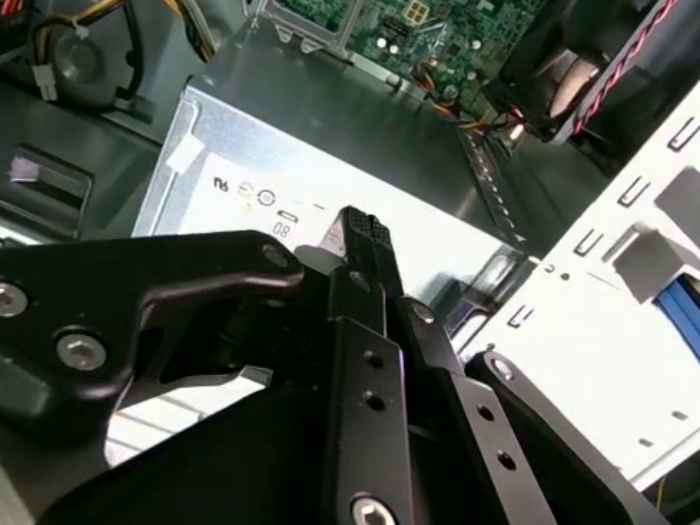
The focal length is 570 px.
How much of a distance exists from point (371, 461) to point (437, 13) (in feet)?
0.919

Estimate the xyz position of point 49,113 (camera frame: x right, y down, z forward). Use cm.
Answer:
(-17.4, -8.6, 32.2)

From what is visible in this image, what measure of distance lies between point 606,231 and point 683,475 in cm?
195.6

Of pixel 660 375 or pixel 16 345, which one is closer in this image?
pixel 16 345

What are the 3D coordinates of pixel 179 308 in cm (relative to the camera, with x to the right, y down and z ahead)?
(-2.8, 0.8, 9.3)

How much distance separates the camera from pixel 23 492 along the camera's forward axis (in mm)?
61

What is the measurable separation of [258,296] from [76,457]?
46 mm

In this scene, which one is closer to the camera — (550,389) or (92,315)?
(92,315)

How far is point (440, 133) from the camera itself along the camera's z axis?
0.985 feet

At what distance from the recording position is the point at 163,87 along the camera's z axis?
33.7 cm

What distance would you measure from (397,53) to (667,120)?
168 millimetres

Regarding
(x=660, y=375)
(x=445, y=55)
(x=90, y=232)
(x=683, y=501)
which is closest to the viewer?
(x=90, y=232)

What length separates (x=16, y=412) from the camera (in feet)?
0.216

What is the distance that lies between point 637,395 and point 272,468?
0.485 metres

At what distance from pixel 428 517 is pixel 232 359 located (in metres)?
0.047

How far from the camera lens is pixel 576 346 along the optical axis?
0.452 metres

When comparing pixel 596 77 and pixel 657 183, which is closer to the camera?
pixel 657 183

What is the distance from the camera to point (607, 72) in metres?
0.180

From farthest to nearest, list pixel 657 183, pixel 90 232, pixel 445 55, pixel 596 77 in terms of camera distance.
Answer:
pixel 445 55 > pixel 90 232 > pixel 596 77 > pixel 657 183

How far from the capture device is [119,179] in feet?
0.993

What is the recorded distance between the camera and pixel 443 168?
255 millimetres

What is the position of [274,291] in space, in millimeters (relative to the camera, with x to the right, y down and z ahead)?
(-15, 5, 108)

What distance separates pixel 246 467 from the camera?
0.072 metres
